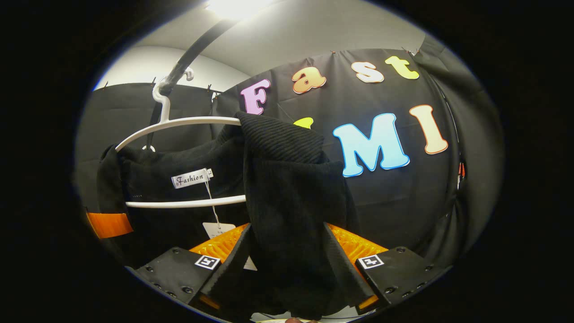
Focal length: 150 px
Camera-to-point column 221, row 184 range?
14.0 cm
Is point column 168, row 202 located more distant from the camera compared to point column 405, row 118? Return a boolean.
false
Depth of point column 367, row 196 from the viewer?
59.6 cm
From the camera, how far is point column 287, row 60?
190.8 cm
